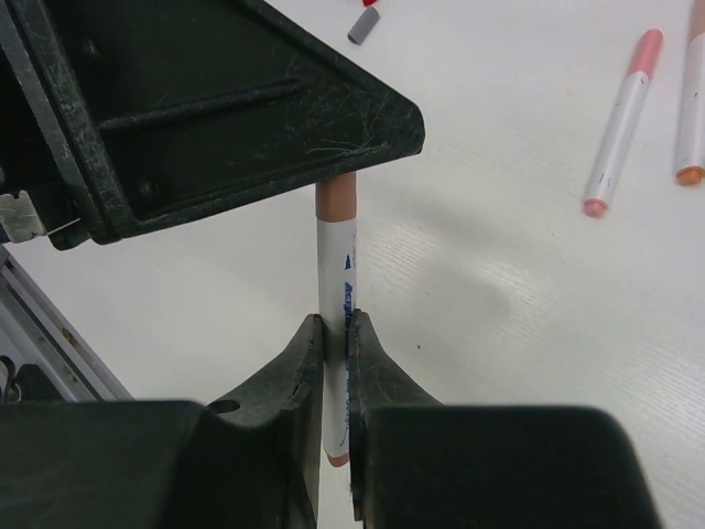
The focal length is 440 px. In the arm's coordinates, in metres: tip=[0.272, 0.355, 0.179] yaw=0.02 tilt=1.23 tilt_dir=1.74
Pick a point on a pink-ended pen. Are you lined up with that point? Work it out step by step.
Pink-ended pen: pixel (632, 94)
Going straight down, the gripper lands at: (339, 323)
Offset right in the picture ≈ 0.134 m
Offset up in the picture ≈ 0.153 m
Picture right, in the arm's axes = (cos(yaw), sin(yaw)) = (cos(0.02), sin(0.02)) = (1.000, 0.020)
Picture up, in the arm's axes = (-sin(yaw), cos(yaw)) = (-0.020, 1.000)
Move = offset right × picture right + offset up × picture up = 0.134 × (1.000, 0.020) + 0.153 × (-0.020, 1.000) = (0.131, 0.156) m
Target = tip + move = (0.272, 0.355) + (0.131, 0.156) = (0.403, 0.511) m
Length of the move = √(0.131² + 0.156²) = 0.204 m
Lined up (within 0.02 m)? 0.204 ≥ 0.02, so no
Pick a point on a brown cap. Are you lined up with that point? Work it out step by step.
Brown cap: pixel (336, 193)
Going straight down, the gripper lands at: (339, 323)
Offset right in the picture ≈ 0.016 m
Offset up in the picture ≈ 0.031 m
Picture right, in the arm's axes = (cos(yaw), sin(yaw)) = (cos(0.02), sin(0.02)) = (1.000, 0.020)
Picture up, in the arm's axes = (-sin(yaw), cos(yaw)) = (-0.020, 1.000)
Move = offset right × picture right + offset up × picture up = 0.016 × (1.000, 0.020) + 0.031 × (-0.020, 1.000) = (0.015, 0.031) m
Target = tip + move = (0.272, 0.355) + (0.015, 0.031) = (0.287, 0.386) m
Length of the move = √(0.015² + 0.031²) = 0.034 m
Lined up (within 0.02 m)? 0.034 ≥ 0.02, so no
